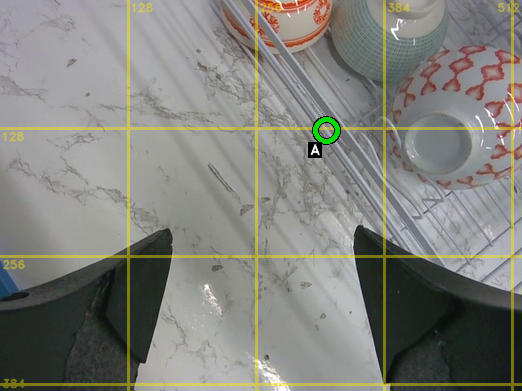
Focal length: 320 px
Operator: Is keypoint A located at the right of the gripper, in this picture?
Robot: yes
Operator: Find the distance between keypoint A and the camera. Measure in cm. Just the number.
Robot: 29.1
